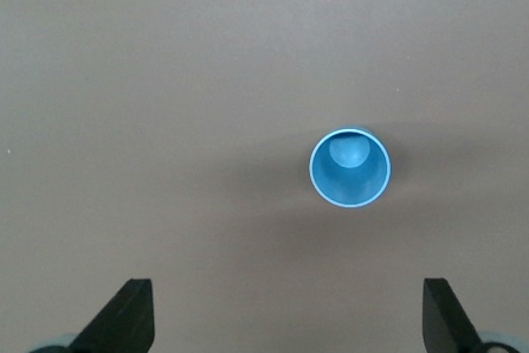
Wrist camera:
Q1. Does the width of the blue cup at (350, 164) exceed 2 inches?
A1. Yep.

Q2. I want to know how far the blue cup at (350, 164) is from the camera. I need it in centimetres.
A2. Approximately 54.7 centimetres.

